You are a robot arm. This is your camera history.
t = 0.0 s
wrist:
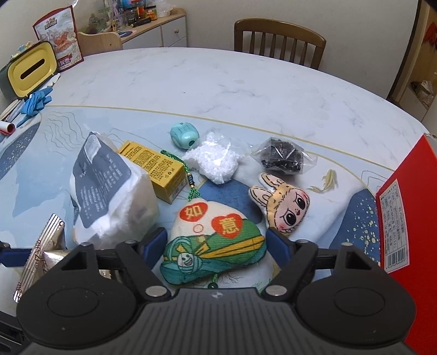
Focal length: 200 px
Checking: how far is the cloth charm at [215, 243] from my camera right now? 0.122 meters
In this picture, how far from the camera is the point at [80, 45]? 0.496 meters
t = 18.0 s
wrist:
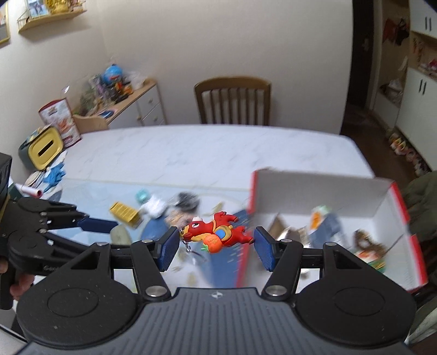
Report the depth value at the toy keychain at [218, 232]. 0.138 meters
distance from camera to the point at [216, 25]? 0.936 meters
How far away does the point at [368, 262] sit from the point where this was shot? 0.243 meters
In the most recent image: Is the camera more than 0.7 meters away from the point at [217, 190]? no
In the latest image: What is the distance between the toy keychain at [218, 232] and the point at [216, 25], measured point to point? 1.242 meters
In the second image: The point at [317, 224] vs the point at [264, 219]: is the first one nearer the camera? yes
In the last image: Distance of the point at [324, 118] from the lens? 1.226 meters
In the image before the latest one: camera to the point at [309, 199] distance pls 0.178 meters
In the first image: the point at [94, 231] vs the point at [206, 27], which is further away the point at [206, 27]
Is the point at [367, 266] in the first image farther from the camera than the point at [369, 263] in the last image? no
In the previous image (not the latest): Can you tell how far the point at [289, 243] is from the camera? 0.101 meters
